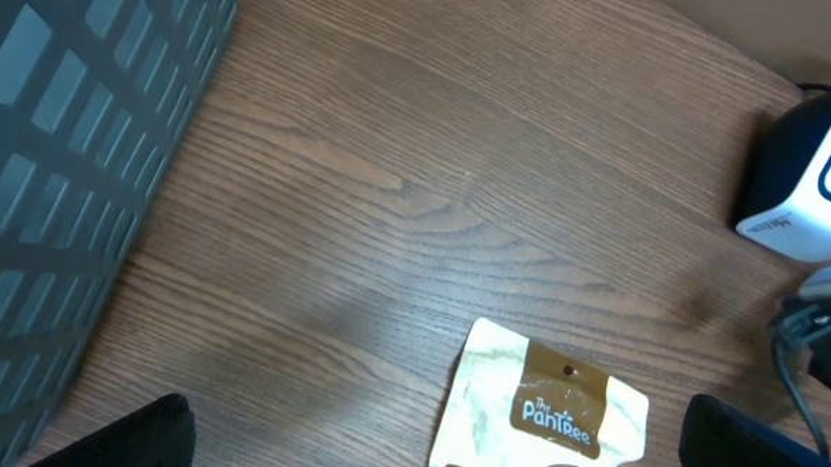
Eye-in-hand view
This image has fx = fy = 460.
in-plane offset from the tool axis to the packet: 3.2 inches to the right; 7.0 inches down.
distance from camera to the packet: 13.0 inches.
